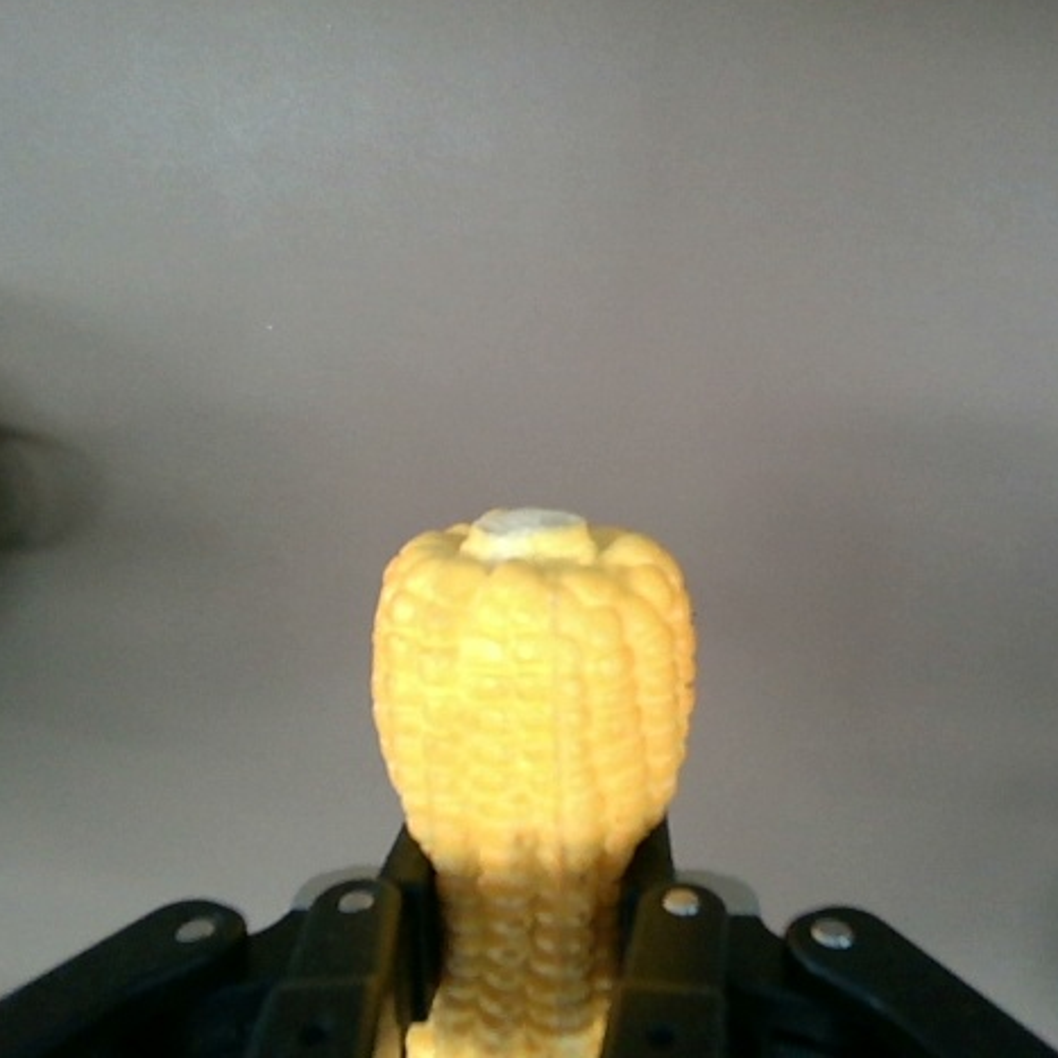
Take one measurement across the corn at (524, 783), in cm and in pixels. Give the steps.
True size ≈ 4.2 cm
Edges: (393, 783), (676, 783)
Apparent size = 676 − 393 = 283 px
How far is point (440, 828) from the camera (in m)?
0.126
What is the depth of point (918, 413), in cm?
44.8
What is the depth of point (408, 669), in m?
0.122
